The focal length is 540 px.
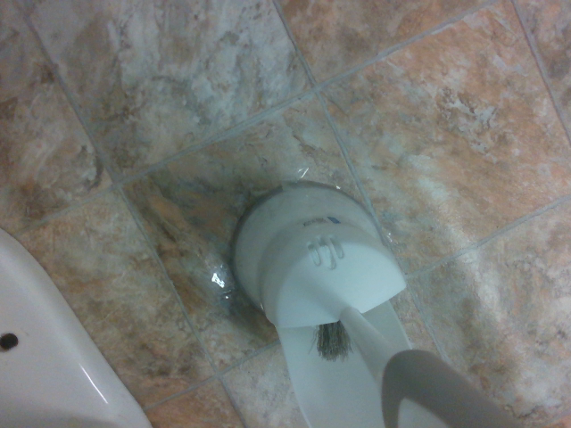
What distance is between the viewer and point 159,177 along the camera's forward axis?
0.475 meters

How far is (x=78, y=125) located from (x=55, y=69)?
0.048m

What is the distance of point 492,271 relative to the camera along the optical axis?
0.511m

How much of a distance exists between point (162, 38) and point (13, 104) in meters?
0.135

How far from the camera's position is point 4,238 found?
1.526 feet

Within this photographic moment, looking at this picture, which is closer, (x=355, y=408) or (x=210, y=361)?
(x=355, y=408)

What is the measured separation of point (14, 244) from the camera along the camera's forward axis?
0.469m

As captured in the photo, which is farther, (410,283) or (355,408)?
(410,283)

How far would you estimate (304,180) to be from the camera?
487mm

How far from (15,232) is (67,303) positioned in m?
0.076

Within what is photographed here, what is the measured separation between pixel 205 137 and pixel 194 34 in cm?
8.7

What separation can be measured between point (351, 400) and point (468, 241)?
202mm

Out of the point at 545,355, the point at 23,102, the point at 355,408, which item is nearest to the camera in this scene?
the point at 355,408

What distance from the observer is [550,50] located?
19.29 inches

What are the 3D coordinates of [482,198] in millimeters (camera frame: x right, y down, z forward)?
(180, -9, 502)

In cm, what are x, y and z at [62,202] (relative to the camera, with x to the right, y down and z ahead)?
(-19.3, -0.5, 47.0)

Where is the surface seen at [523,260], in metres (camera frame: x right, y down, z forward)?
(0.223, 0.049, 0.513)

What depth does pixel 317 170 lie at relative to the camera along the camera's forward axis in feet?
1.598

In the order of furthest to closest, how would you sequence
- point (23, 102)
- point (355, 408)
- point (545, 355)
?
point (545, 355)
point (23, 102)
point (355, 408)

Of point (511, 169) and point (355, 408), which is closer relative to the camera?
point (355, 408)

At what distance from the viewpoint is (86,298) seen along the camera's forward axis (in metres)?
0.485

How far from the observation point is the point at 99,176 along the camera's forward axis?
1.546ft
